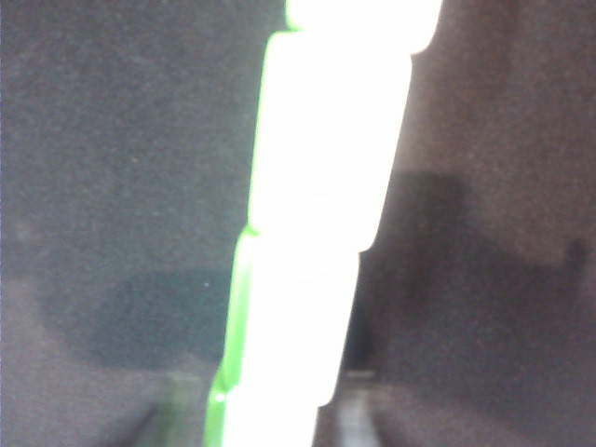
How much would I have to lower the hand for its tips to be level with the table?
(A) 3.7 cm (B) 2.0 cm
(A) 3.7 cm
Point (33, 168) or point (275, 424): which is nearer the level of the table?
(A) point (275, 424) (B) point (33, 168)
(B) point (33, 168)
